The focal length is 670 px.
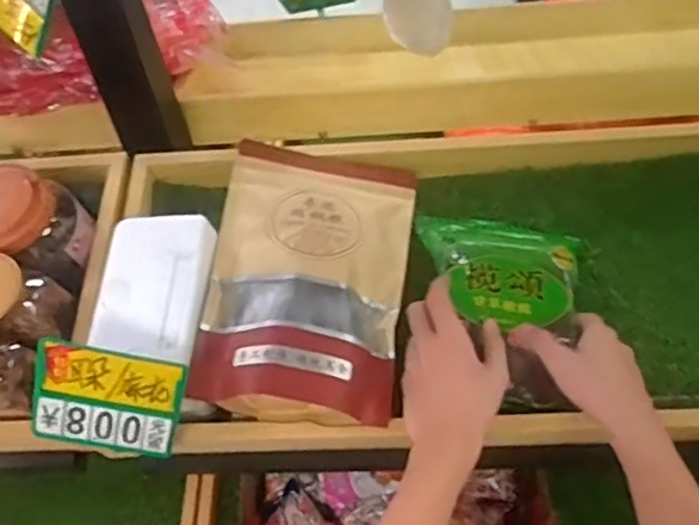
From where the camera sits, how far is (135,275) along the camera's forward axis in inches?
24.39

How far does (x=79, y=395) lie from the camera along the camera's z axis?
543mm

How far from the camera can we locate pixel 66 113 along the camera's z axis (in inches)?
34.63

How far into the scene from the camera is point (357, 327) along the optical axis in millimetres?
618

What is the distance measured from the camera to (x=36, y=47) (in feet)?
2.316

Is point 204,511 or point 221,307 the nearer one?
point 221,307

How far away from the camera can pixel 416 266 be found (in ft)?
2.217

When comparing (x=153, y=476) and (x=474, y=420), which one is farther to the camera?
(x=153, y=476)

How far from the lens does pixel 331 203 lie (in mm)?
685

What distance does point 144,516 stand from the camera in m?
0.936

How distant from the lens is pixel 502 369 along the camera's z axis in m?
0.589

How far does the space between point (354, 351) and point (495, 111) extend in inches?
15.56

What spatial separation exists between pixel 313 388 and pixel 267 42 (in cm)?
66.4

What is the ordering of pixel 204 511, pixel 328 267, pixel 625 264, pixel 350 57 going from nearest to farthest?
1. pixel 328 267
2. pixel 625 264
3. pixel 204 511
4. pixel 350 57

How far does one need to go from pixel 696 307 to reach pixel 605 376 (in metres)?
0.181

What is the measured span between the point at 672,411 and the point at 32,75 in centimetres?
78.2

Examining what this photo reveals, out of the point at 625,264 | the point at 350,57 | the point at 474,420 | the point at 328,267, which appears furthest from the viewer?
the point at 350,57

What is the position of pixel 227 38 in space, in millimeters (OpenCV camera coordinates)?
(-187, -341, 1019)

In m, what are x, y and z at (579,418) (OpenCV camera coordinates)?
(0.191, 0.129, 0.554)

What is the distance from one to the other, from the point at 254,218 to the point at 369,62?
46.5cm

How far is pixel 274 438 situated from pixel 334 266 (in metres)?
0.166

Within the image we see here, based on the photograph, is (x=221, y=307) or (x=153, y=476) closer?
(x=221, y=307)

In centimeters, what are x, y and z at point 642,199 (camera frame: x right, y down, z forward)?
(31.9, -6.8, 72.6)
